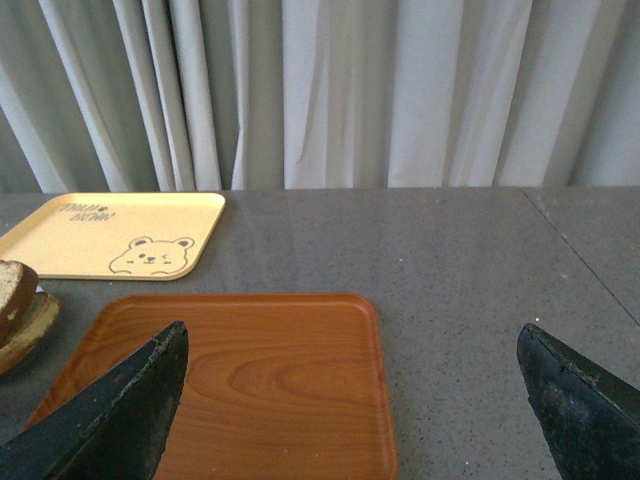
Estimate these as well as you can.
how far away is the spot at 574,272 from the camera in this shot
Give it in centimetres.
50.4 cm.
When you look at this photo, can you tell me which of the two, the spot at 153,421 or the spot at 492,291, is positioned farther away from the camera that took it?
The spot at 492,291.
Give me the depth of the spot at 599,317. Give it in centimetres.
44.0 cm.
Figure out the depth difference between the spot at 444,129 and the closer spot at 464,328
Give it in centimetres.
19.6 cm.
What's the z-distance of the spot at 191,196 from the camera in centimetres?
67.6 cm.
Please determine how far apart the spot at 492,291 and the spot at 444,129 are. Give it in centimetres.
28.1 cm.
